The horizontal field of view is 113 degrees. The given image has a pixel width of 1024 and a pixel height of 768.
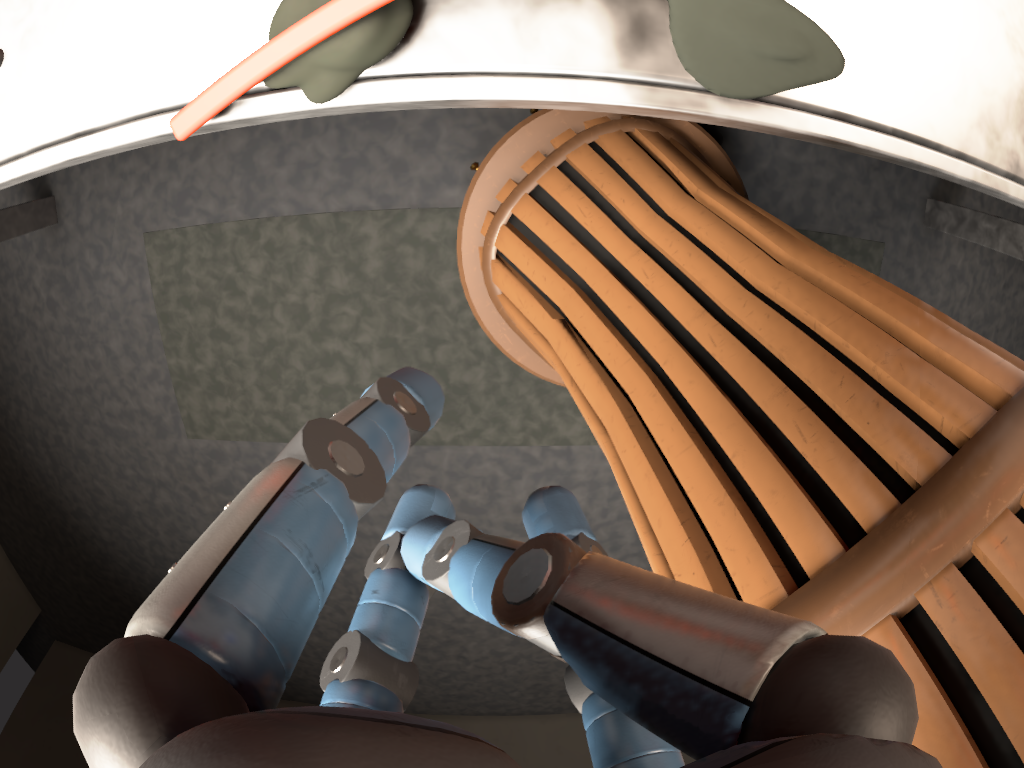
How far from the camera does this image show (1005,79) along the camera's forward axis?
0.29 metres

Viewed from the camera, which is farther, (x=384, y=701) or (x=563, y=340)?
(x=563, y=340)

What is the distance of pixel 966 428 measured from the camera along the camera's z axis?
0.785ft

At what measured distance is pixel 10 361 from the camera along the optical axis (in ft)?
4.17

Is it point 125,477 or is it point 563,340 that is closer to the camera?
point 563,340

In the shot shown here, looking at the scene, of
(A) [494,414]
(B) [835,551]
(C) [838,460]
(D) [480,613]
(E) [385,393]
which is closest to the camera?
(D) [480,613]

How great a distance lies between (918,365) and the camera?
0.30 metres

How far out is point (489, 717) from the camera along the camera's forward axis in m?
2.11

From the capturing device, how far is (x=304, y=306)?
4.109 feet

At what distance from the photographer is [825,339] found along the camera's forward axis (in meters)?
0.40

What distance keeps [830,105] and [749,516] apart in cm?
33.7

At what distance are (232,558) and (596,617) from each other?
2.15 inches

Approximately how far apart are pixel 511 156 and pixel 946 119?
69.7 cm

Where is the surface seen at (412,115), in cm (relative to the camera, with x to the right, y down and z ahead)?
(-22.8, -61.5, 106.8)

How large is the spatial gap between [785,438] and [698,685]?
38.9cm

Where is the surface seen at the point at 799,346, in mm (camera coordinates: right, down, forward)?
(251, -33, 405)

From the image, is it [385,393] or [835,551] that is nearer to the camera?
[385,393]

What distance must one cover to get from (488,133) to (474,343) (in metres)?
0.52

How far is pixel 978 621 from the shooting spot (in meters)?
0.17

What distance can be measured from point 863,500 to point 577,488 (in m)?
1.27

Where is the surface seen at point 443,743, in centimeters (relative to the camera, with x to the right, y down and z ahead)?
(-0.5, 2.5, 3.0)

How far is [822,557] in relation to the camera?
0.27m

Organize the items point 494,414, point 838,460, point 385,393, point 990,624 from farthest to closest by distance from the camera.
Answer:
point 494,414 > point 838,460 > point 990,624 > point 385,393
